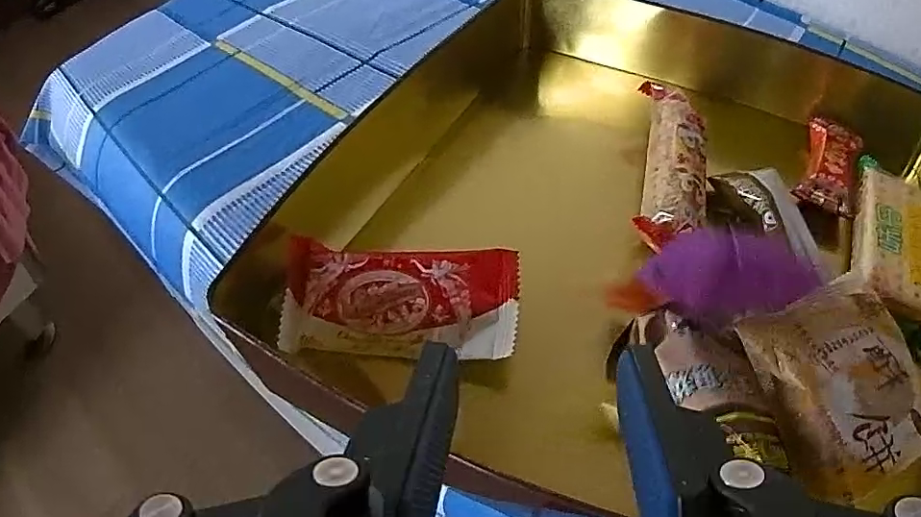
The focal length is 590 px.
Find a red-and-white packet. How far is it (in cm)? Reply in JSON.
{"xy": [344, 303], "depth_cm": 20.9}
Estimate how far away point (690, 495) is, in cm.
7.0
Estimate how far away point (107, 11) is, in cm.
138.2
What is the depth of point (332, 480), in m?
0.07
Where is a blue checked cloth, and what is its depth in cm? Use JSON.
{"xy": [194, 116], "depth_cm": 32.2}
